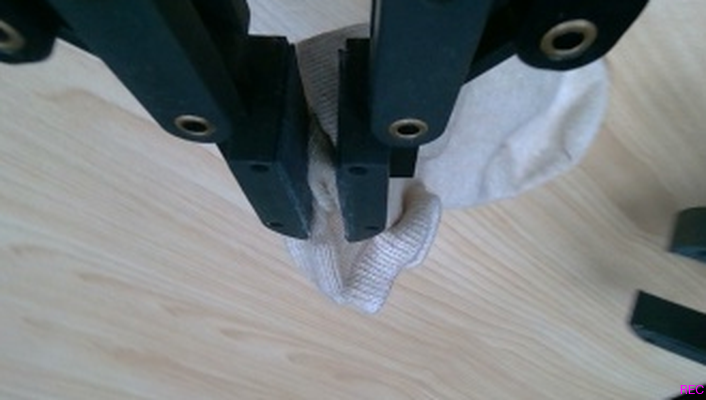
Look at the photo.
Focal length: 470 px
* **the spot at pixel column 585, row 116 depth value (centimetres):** 18.9
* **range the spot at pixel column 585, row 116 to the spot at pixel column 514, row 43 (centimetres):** 14.9
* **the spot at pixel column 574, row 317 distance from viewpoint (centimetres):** 29.4
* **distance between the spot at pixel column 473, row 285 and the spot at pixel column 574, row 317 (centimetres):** 8.2
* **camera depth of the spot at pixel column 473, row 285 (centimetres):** 26.8
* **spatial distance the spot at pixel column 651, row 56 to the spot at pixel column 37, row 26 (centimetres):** 20.2
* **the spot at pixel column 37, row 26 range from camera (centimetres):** 5.9
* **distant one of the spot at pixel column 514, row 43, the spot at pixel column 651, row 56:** spot at pixel column 651, row 56
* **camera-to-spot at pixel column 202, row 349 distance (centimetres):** 29.8
